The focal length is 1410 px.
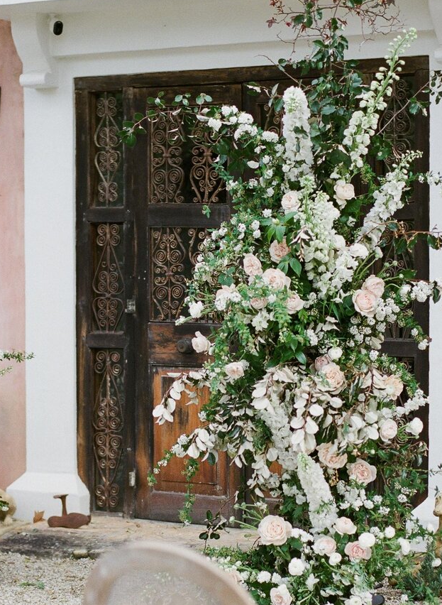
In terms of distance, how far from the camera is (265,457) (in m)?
5.46

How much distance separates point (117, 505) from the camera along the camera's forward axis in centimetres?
782

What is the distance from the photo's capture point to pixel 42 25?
7653mm

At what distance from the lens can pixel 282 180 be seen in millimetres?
5453

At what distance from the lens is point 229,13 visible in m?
7.28

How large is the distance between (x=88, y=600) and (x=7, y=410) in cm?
547

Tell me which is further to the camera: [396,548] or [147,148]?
[147,148]

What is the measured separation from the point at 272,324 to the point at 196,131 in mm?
919

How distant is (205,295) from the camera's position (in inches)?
215

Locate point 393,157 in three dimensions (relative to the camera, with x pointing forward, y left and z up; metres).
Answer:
(6.96, -0.83, 0.70)

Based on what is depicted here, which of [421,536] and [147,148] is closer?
[421,536]

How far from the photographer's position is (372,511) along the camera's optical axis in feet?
17.8

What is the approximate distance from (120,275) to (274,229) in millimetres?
2665

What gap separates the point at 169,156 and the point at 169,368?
1.13 meters

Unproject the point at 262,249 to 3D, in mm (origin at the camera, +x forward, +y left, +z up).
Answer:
(5373, -155, 199)

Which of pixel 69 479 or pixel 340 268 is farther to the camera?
pixel 69 479

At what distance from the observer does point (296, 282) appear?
5336 mm

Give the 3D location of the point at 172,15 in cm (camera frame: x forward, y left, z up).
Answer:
(741, 25, 148)

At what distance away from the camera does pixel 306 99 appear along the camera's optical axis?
5.40 m

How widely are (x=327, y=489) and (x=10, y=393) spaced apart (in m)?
3.15

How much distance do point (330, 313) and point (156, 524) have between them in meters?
2.65
